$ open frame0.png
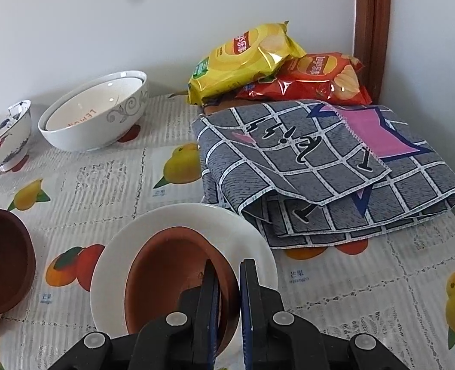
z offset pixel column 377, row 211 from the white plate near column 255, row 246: 2 inches
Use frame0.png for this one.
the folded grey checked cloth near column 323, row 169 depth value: 10 inches
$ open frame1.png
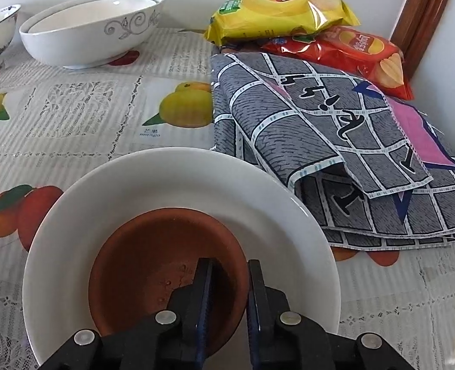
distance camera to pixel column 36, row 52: 9 inches
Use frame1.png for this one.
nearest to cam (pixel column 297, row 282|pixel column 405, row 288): pixel column 297, row 282
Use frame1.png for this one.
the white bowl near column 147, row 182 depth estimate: 5 inches
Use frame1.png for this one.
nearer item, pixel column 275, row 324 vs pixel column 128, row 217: pixel column 275, row 324
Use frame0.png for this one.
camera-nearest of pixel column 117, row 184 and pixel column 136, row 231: pixel column 136, row 231
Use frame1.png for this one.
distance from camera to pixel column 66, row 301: 3 inches
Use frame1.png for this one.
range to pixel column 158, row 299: 5 inches
